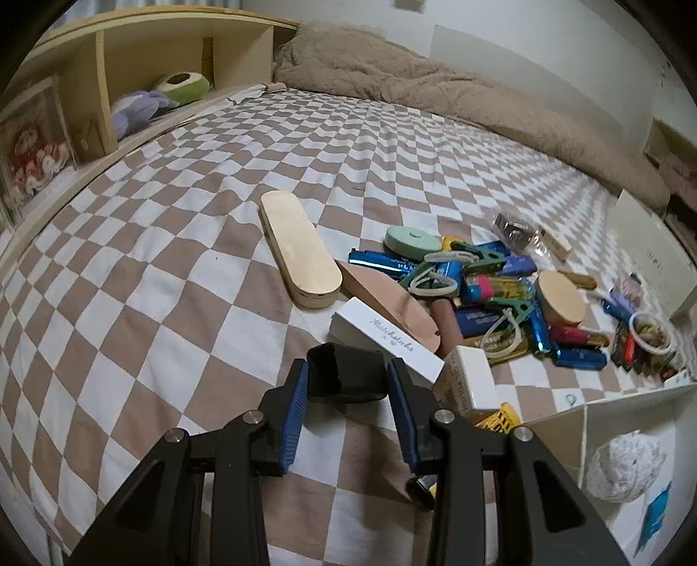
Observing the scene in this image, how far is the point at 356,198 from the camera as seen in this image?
27.5 centimetres

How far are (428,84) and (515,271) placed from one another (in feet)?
2.860

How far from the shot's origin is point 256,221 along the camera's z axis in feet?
0.690

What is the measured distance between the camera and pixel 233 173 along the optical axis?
0.893 feet

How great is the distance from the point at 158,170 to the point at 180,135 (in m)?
0.161

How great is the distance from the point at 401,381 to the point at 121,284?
0.656 ft

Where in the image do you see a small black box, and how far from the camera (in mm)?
(344, 375), 106 mm

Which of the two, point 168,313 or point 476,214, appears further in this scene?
point 476,214

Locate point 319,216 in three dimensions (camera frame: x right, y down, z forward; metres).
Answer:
(-0.025, -0.077, 0.241)

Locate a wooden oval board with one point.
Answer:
[301, 257]

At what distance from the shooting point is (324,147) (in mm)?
364

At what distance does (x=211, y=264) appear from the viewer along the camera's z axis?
0.175 metres

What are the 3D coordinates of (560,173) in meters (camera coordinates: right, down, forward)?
(0.680, -0.400, 0.572)

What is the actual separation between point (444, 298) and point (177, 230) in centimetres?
22.1

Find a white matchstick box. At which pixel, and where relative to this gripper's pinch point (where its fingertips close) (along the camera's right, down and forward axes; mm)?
[384,344], offset (20, -11, 7)

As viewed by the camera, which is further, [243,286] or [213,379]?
[243,286]

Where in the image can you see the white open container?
(610, 418)

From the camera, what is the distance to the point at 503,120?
2.195ft

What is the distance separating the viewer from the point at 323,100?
60.8 cm

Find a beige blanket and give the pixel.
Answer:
(436, 100)

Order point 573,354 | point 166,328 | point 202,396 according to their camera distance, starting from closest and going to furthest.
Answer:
1. point 202,396
2. point 166,328
3. point 573,354

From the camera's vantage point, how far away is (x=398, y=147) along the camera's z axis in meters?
0.418
